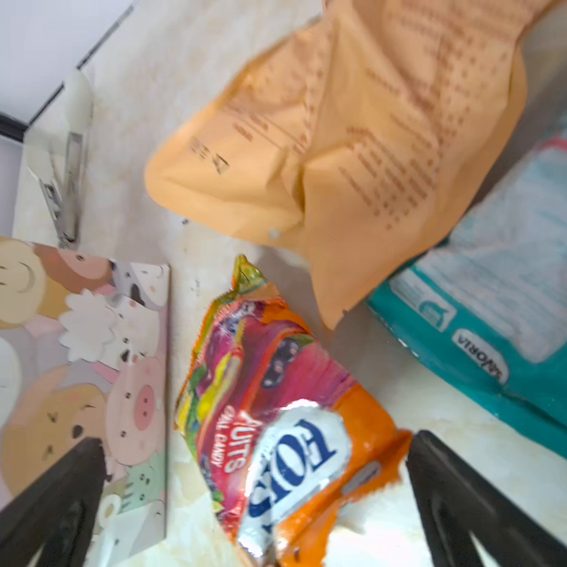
In a coordinate system for this image where y increases upward, would the yellow-orange packet at (295, 443) get a higher y value than the teal packet at (553, 310)? no
If the yellow-orange packet at (295, 443) tows the teal packet at (553, 310) behind it, which way is the pair heading in the image, left or right? left
